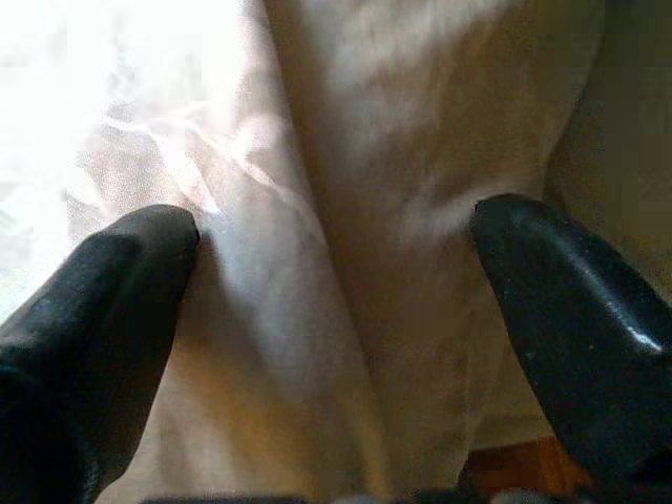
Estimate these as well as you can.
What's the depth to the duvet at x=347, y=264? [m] 0.100 m.
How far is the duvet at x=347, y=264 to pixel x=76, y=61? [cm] 9.9 cm.
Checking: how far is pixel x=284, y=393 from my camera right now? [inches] 3.6 in.
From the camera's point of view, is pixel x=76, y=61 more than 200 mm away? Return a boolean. False
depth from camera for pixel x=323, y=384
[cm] 9.3 cm.
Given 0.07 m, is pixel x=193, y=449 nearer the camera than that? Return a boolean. False
